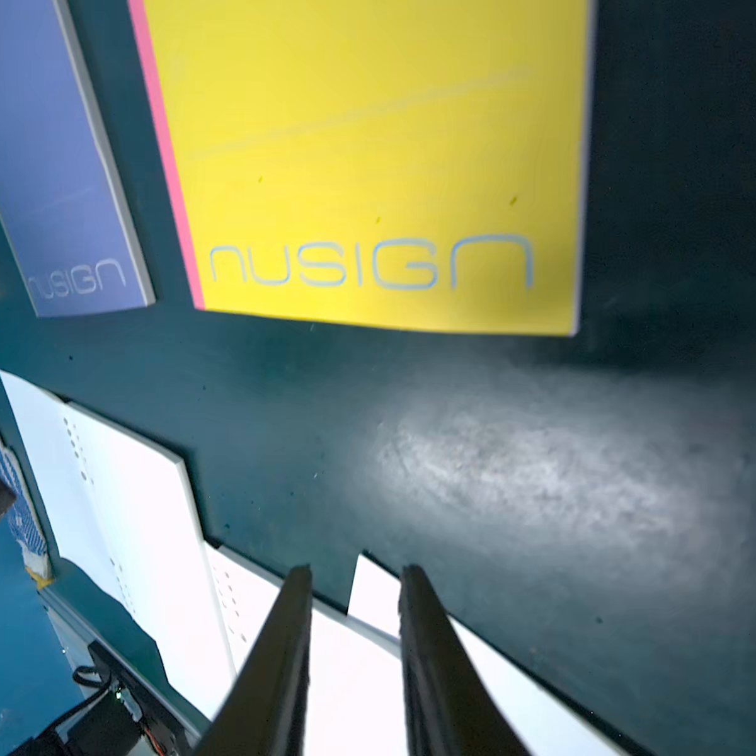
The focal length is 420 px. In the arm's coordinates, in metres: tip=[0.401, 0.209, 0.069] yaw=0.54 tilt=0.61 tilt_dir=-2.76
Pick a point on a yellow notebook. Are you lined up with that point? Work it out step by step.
Yellow notebook: pixel (382, 163)
Where the gripper would land if it went straight down: (448, 470)
Gap right in the image ≈ -0.023 m
Gap up in the image ≈ 0.087 m
Image right, in the arm's axes = (cos(yaw), sin(yaw)) = (cos(0.54), sin(0.54)) = (0.858, 0.514)
Image up, in the arm's axes = (-sin(yaw), cos(yaw)) = (-0.514, 0.858)
Move = gap right × image right + gap up × image up = -0.023 × (0.858, 0.514) + 0.087 × (-0.514, 0.858) = (-0.064, 0.063) m
Goal = tip + move = (0.401, 0.209) + (-0.064, 0.063) = (0.337, 0.272) m
Distance to move = √((-0.064)² + 0.063²) = 0.090 m
Lined up (within 0.02 m)? 0.090 ≥ 0.02, so no
